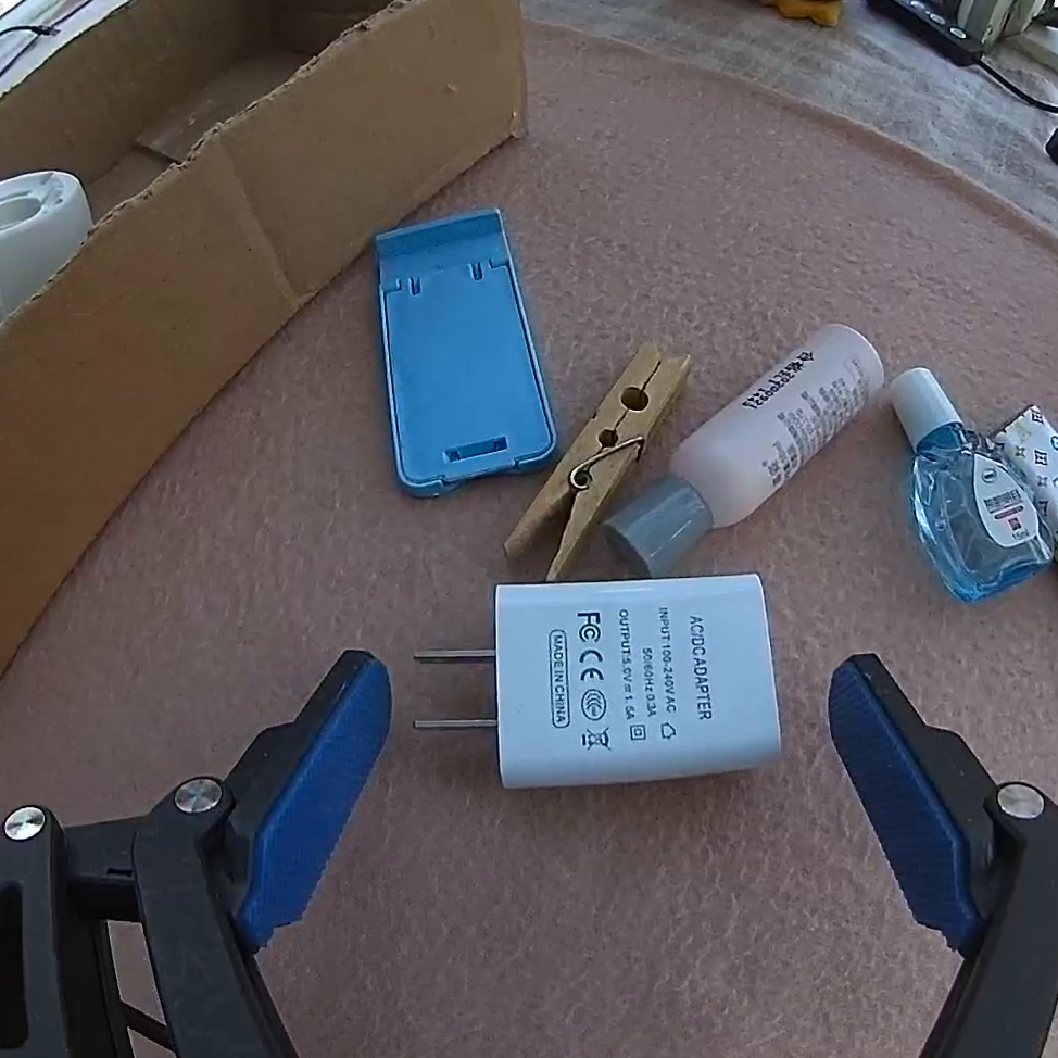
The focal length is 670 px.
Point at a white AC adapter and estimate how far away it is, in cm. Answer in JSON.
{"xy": [637, 679], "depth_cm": 10.5}
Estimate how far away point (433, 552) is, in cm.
13.8
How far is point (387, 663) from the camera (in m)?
0.127
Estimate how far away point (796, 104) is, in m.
0.210
